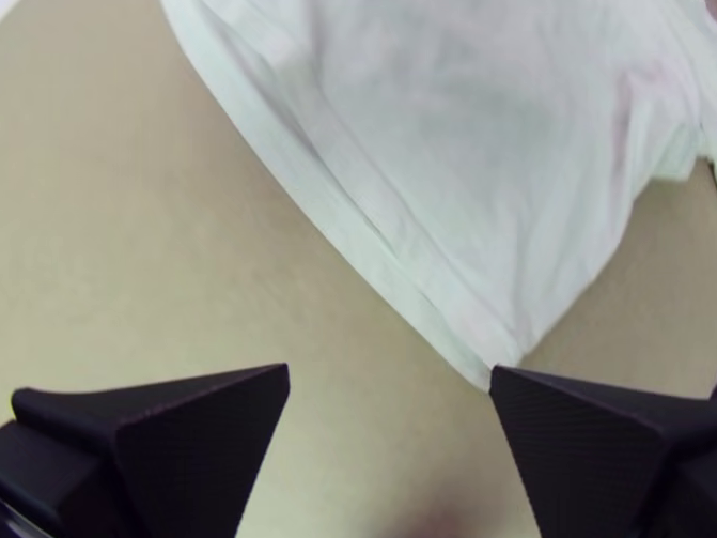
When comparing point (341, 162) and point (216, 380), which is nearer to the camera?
point (216, 380)

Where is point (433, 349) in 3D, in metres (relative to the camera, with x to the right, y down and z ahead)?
(0.041, 0.044, 0.198)

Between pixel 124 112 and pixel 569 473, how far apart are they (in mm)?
270

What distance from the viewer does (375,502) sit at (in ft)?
0.650

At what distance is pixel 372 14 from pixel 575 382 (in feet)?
0.729

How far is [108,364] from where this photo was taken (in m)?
0.187

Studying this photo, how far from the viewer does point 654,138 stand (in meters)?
0.175

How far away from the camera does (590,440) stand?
2.13 inches

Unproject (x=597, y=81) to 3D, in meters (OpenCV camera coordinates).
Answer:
(0.167, -0.137, 0.199)

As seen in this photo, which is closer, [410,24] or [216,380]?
[216,380]

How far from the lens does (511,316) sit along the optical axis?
0.656 ft

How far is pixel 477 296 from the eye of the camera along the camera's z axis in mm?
198

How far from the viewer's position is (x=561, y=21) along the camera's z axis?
19.2cm

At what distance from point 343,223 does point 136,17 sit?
219mm

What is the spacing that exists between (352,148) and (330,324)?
0.095 metres

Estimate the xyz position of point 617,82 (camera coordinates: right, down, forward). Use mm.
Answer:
(189, -143, 200)

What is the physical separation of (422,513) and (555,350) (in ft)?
0.451

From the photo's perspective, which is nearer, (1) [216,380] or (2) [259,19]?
(1) [216,380]

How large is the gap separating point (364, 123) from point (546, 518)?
7.57 inches

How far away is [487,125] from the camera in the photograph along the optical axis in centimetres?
19.5

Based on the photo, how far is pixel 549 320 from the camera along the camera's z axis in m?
0.202
